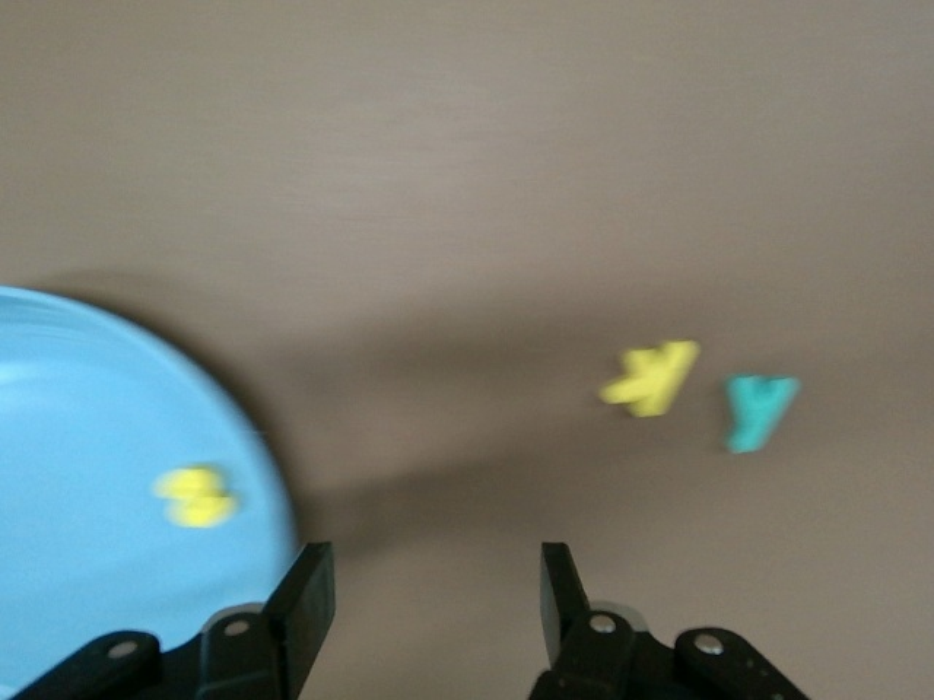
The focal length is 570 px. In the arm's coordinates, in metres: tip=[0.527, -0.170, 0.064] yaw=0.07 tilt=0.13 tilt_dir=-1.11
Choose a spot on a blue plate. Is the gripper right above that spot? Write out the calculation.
Blue plate: pixel (148, 518)
Where the gripper would land: (437, 470)
Gap right in the picture: about -0.115 m
Gap up in the picture: about -0.011 m
Picture right, in the arm's axes = (cos(yaw), sin(yaw)) = (cos(0.07), sin(0.07)) = (0.998, 0.070)
Picture up, in the arm's axes = (-sin(yaw), cos(yaw)) = (-0.070, 0.998)
Move = gap right * picture right + gap up * picture up = -0.115 * (0.998, 0.070) + (-0.011) * (-0.070, 0.998) = (-0.114, -0.019) m
Goal = tip + move = (0.527, -0.170) + (-0.114, -0.019) = (0.413, -0.189) m
Length of the move = sqrt((-0.114)^2 + (-0.019)^2) = 0.116 m
Lined up (within 0.02 m)? 0.116 >= 0.02, so no
